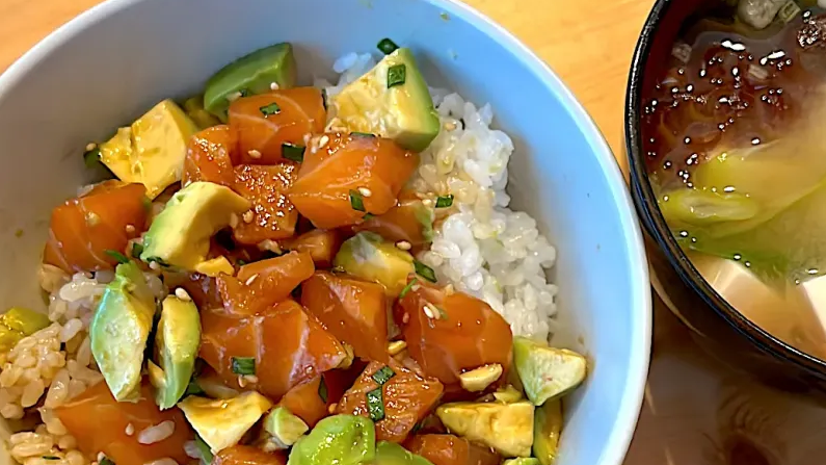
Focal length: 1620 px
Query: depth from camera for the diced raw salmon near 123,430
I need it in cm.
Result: 41.4
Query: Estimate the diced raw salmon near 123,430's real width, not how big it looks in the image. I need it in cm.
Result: 2.1
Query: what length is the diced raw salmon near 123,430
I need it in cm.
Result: 3.6
